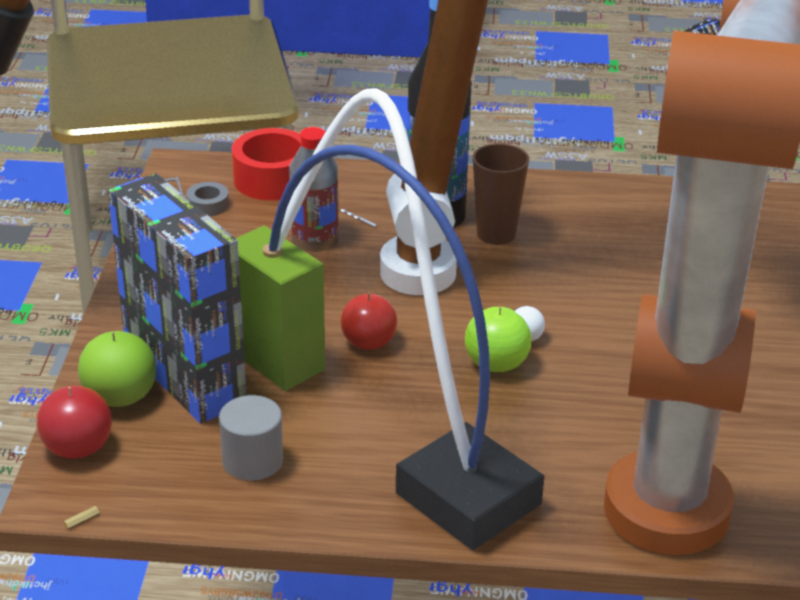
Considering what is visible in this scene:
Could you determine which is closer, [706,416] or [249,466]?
[706,416]

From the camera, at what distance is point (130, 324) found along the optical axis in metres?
1.689

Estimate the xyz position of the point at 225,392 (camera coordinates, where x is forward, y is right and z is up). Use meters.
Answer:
(1.627, -0.182, -0.097)

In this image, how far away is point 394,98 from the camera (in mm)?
3782

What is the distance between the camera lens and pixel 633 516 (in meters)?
1.475

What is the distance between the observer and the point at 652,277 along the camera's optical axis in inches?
73.17

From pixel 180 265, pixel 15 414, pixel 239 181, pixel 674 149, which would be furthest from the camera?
pixel 15 414

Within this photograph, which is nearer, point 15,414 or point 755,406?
point 755,406

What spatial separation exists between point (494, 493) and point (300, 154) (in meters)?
0.540

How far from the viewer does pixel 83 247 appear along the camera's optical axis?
2.851 m

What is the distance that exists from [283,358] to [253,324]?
0.172 ft

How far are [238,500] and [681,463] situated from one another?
0.432 metres

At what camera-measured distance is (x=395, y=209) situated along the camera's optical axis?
5.803 feet

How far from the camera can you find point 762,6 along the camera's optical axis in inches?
51.63

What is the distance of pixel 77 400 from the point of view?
5.086 feet

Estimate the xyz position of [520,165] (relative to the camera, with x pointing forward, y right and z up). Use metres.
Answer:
(1.889, 0.146, 0.163)

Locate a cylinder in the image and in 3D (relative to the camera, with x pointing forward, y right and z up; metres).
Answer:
(251,437), at (1.524, -0.145, -0.134)

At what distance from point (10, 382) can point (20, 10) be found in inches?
55.65
